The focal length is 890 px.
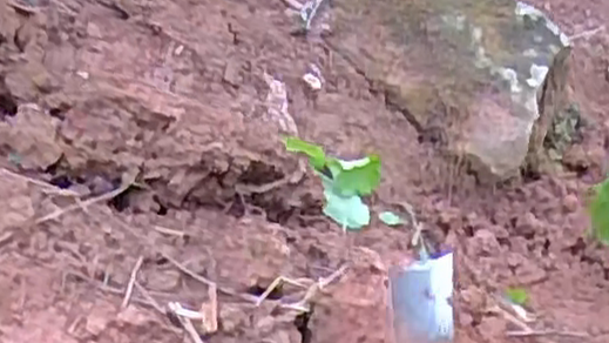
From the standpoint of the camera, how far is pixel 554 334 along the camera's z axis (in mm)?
832

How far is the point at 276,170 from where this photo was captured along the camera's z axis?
0.822m

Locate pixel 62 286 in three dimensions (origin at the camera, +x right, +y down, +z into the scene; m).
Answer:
(-0.192, 0.090, 0.719)

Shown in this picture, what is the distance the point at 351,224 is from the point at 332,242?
66mm

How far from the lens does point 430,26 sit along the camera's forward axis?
1.106 metres

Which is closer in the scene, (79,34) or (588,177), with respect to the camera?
(79,34)

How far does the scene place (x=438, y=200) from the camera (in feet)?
3.324

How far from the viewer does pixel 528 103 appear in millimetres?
1046

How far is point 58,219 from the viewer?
75.1 centimetres

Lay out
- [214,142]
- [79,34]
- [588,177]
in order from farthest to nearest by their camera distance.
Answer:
1. [588,177]
2. [79,34]
3. [214,142]

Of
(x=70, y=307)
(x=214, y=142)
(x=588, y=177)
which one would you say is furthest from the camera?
(x=588, y=177)

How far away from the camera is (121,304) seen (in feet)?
2.345

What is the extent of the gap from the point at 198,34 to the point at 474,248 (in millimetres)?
388

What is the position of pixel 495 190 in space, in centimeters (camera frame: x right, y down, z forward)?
(23.3, 2.3, 107.5)

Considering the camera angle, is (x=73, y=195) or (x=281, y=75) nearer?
(x=73, y=195)

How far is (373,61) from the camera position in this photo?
1.076m

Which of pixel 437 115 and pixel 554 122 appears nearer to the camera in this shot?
pixel 437 115

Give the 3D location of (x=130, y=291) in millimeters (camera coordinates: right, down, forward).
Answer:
(-138, 96, 722)

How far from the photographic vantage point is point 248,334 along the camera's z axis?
721 millimetres

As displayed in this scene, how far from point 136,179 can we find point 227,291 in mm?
144

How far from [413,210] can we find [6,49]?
464 millimetres

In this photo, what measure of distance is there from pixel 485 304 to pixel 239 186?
0.257 meters

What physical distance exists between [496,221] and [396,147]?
0.146 m
